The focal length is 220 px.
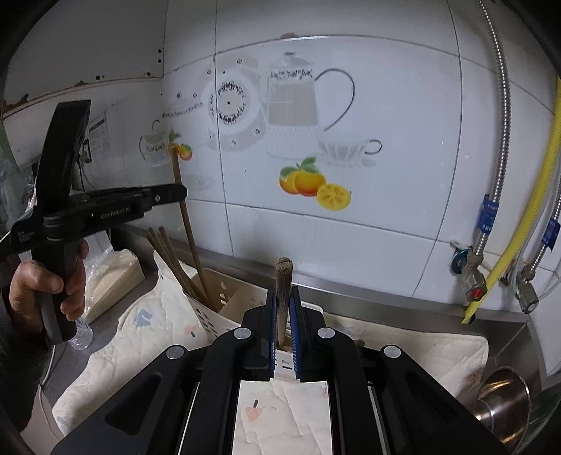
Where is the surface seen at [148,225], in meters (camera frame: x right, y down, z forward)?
(-0.349, -0.033, 0.496)

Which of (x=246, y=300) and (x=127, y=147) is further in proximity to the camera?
(x=127, y=147)

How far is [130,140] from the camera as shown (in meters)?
0.372

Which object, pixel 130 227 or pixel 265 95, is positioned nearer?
pixel 265 95

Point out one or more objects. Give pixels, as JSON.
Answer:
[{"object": "white slotted plastic holder", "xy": [224, 298]}]

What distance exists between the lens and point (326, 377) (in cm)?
6.1

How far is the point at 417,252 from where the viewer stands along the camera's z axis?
0.260m

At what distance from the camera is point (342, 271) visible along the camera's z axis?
327 mm

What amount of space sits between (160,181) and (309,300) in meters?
0.377

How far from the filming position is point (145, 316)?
0.380 meters

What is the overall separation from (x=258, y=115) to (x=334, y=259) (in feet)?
0.776

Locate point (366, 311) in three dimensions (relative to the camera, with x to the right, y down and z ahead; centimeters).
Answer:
(13.9, 11.8, 31.4)

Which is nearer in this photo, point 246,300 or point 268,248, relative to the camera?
point 246,300

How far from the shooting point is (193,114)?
0.287m

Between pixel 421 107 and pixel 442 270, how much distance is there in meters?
0.228

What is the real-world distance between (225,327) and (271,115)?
0.935 ft

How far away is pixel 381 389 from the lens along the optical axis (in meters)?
0.050

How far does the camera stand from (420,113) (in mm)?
176
